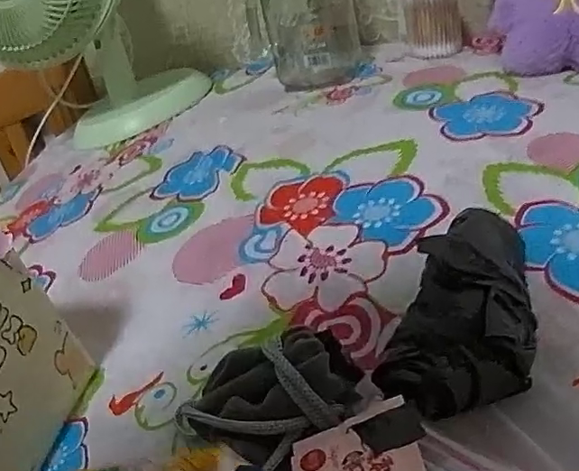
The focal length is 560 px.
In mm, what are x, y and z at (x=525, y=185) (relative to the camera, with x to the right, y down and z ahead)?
(133, -31, 298)

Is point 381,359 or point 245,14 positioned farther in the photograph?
point 245,14

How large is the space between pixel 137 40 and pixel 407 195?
54.3cm

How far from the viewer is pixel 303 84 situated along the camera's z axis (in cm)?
52.6

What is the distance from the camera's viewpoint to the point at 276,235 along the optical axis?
1.056 ft

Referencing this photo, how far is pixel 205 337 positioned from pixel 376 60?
1.316 ft

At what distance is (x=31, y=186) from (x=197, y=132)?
0.207 metres

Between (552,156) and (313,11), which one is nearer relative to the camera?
(552,156)

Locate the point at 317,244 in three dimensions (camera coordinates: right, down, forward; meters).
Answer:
(0.015, 0.005, 0.303)

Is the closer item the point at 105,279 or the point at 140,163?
the point at 105,279

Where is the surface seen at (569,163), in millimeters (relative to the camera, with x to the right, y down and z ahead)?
(167, -49, 307)

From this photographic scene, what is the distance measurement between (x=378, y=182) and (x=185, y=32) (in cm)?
46.5

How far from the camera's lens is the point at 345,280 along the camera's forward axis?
270 mm

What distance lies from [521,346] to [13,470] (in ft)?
0.711

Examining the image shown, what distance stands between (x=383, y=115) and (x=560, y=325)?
0.263 m

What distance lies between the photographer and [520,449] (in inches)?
6.53

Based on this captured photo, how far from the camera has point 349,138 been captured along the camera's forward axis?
40.8cm

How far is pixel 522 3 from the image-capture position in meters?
0.427

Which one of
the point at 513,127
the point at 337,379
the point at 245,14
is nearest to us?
the point at 337,379

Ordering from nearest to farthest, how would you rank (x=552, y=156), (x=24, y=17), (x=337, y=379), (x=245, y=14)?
(x=337, y=379) < (x=552, y=156) < (x=24, y=17) < (x=245, y=14)

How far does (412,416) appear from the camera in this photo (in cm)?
15.6

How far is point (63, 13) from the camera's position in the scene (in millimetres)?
474

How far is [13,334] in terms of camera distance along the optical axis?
8.72 inches
